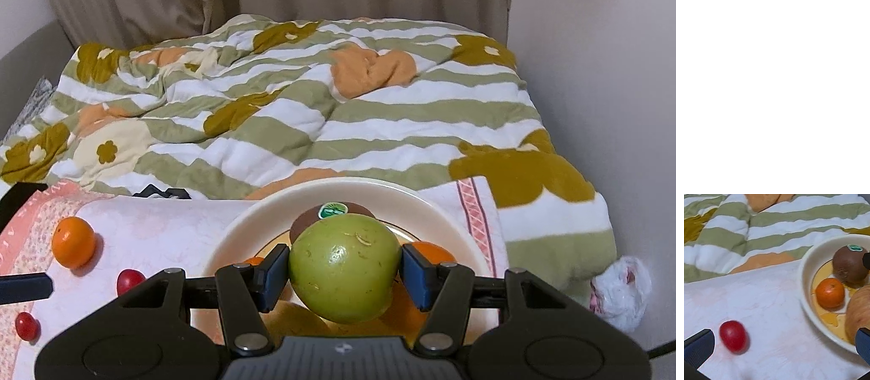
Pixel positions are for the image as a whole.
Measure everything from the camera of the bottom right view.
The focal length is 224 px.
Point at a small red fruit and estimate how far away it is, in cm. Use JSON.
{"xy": [732, 335], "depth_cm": 22.3}
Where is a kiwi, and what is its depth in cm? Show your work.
Pixel: (848, 263)
Edge pixels: (848, 246), (851, 284)
Size in pixels = √((851 − 848)² + (284 − 246)²) = 38 px
Physical size ≈ 5.0 cm
Distance from the camera = focal length × physical size / size in pixels = 224 × 5.0 / 38 = 29.5 cm
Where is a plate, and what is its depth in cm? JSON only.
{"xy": [806, 287], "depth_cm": 27.1}
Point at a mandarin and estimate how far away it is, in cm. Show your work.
Pixel: (829, 292)
Edge pixels: (819, 283), (842, 305)
Size in pixels = √((842 − 819)² + (305 − 283)²) = 32 px
Physical size ≈ 3.8 cm
Distance from the camera = focal length × physical size / size in pixels = 224 × 3.8 / 32 = 26.6 cm
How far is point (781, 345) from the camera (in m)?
0.24
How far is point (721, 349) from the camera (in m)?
0.23
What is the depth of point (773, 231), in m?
0.69
